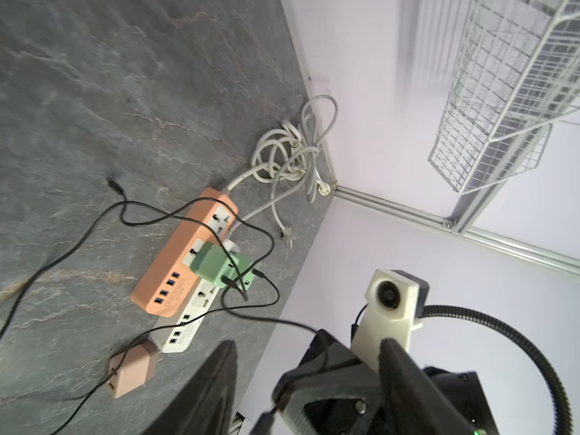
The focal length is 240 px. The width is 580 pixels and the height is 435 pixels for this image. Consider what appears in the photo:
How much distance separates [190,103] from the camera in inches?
11.44

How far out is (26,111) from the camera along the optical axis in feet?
0.614

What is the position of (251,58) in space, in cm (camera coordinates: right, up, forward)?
(-5.3, 21.1, 34.8)

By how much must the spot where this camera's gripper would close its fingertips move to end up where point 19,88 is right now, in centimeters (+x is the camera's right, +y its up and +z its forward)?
(-19.4, 13.4, 8.5)

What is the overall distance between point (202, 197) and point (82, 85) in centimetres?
15.7

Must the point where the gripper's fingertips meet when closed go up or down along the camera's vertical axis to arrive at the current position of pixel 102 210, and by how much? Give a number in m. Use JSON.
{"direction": "up", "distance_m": 0.056}

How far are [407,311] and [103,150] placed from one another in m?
0.288

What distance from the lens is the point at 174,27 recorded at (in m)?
0.251

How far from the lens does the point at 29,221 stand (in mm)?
207

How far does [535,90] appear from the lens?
0.305 metres

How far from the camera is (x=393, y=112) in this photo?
49.5cm

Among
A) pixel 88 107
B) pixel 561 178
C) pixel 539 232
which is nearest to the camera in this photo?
pixel 88 107

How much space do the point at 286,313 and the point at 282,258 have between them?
0.772 feet

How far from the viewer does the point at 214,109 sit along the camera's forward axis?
1.051 ft

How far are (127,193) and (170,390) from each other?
32.9 cm

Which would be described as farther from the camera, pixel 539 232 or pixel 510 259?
pixel 510 259

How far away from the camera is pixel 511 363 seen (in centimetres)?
59.2

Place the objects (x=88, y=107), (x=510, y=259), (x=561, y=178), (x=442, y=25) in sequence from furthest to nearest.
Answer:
(x=510, y=259) → (x=561, y=178) → (x=442, y=25) → (x=88, y=107)

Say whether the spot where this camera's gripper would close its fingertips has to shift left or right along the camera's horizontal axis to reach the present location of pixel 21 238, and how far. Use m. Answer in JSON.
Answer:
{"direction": "left", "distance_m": 0.218}

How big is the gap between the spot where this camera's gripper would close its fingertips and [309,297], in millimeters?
712

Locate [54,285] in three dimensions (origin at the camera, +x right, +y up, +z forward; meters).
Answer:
(-0.212, -0.058, 0.234)

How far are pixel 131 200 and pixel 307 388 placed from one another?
0.245 meters

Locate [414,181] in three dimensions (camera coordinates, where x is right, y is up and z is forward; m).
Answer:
(0.345, 0.094, 0.654)

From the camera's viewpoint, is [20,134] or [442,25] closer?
[20,134]

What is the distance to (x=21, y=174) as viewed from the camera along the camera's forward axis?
19.5 cm

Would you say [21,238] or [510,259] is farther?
[510,259]

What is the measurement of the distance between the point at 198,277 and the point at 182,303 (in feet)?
0.123
